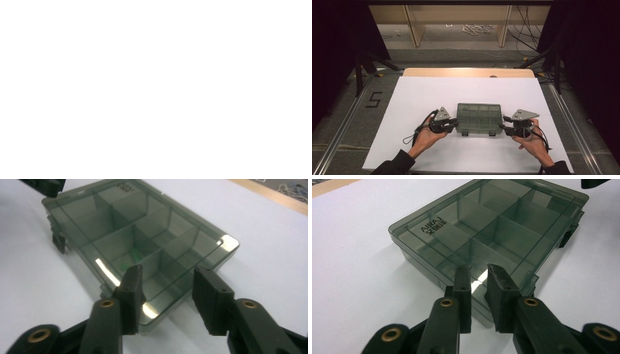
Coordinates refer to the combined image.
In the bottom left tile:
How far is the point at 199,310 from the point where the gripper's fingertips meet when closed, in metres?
0.033

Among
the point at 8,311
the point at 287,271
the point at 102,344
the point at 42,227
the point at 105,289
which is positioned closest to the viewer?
the point at 102,344

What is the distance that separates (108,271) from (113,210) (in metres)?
0.099

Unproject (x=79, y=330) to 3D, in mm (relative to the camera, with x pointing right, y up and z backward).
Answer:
(-30, -26, -64)

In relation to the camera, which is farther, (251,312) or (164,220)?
(164,220)

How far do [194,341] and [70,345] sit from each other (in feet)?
0.400

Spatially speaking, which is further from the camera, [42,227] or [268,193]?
[268,193]

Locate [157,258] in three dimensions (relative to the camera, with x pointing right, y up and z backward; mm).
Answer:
(4, 8, -166)

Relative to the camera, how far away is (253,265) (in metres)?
0.208

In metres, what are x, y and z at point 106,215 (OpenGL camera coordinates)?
(-0.061, 0.065, -0.204)

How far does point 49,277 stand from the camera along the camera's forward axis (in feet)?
0.595

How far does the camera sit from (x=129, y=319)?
75mm

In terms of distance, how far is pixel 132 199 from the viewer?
218 mm

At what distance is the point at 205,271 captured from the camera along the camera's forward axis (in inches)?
3.72

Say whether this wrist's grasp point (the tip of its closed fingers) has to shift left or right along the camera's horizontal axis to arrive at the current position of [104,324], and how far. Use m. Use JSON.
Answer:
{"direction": "left", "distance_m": 0.027}

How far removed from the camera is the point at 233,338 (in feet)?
0.225

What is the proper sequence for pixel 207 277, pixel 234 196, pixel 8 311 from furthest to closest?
pixel 234 196 → pixel 8 311 → pixel 207 277

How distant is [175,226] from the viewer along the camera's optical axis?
22.5cm

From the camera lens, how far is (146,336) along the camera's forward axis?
0.493 feet

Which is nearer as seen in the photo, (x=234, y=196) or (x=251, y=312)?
(x=251, y=312)

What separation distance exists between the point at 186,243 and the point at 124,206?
0.100 m

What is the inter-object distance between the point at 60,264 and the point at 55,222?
0.050m

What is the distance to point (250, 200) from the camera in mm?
300

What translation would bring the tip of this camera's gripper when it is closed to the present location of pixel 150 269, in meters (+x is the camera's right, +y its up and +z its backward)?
(-0.012, 0.003, -0.060)

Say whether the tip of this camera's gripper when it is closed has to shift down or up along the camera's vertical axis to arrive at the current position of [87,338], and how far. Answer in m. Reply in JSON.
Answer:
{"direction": "down", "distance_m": 0.017}

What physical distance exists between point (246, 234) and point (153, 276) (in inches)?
6.58

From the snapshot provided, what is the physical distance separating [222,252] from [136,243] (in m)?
0.100
